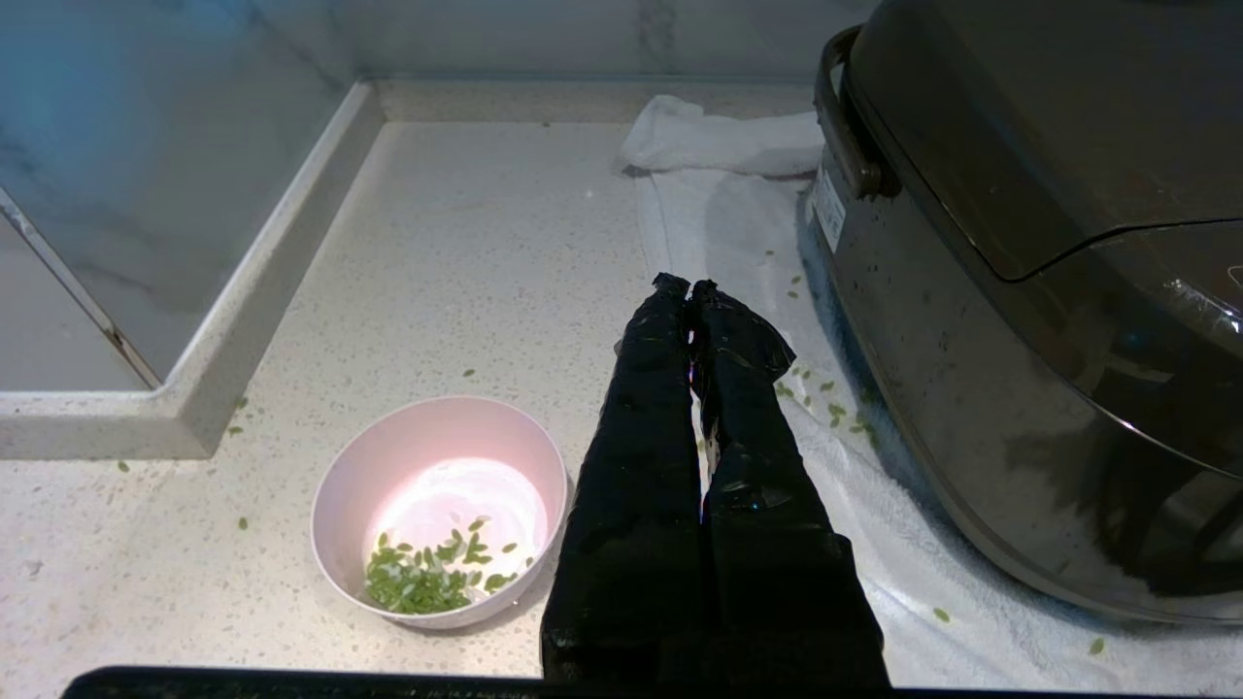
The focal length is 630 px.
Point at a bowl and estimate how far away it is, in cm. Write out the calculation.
Location: (451, 467)
Edge pixels: (335, 460), (545, 557)
Span in the image = √((545 − 335)² + (557 − 460)²) = 231 px
Actual span ≈ 11.6 cm
Depth = focal length × actual span ÷ span in the image = 630 × 11.6 ÷ 231 = 31.6 cm
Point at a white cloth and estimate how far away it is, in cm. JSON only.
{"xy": [719, 215], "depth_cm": 52.0}
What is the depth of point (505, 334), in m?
0.432
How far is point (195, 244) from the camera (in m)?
0.367
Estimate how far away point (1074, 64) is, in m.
0.249
